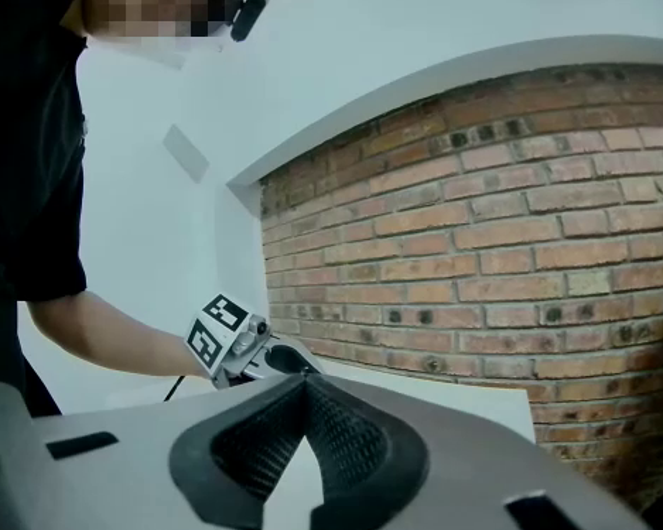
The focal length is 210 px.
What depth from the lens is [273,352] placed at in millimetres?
273

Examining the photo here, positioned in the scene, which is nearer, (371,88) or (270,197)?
(371,88)

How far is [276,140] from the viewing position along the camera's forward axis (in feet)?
1.87

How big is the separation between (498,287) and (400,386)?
320 mm

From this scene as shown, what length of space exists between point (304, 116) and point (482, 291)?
61.7 cm

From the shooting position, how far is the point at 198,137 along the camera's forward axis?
74.1cm

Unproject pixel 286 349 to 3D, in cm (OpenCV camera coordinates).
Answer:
(-6.2, 11.8, 27.9)

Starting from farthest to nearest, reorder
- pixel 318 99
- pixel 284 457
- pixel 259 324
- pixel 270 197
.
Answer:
1. pixel 270 197
2. pixel 318 99
3. pixel 259 324
4. pixel 284 457

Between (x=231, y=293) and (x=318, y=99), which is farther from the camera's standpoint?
(x=231, y=293)

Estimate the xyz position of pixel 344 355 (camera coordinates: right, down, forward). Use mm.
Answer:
(42, 280, 630)

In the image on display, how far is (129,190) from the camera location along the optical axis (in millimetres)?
568

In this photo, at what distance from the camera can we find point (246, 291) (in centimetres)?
79.8

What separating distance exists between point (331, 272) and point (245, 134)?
22.45 inches

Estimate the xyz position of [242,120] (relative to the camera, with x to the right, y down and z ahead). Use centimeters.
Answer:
(-31.7, -53.6, 66.5)

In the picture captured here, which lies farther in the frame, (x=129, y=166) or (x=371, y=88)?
(x=129, y=166)

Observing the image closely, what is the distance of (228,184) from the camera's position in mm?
753

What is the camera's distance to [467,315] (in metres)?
0.44

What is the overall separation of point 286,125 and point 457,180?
1.567ft

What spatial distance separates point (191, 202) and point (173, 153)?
0.23 meters

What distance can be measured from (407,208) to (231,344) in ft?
1.62

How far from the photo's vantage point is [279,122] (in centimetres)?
56.3

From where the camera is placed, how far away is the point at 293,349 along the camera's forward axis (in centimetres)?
27.8

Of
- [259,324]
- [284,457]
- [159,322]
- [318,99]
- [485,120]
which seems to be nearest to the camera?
[284,457]
